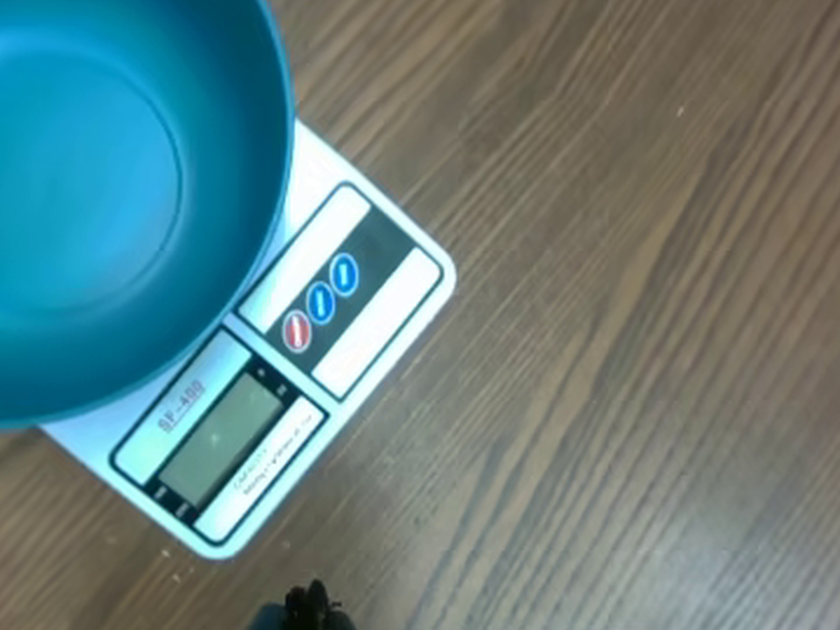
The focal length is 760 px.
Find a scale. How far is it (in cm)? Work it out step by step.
Pixel: (207, 443)
Edge pixels: (132, 502), (388, 197)
Apparent size = sqrt((388 - 132)^2 + (502 - 197)^2) = 398 px
Real size: about 15.4 cm
Depth = focal length * real size / apparent size = 760 * 15.4 / 398 = 29.4 cm
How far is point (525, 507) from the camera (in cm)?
31.8
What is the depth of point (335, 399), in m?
0.298
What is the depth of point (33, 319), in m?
0.272
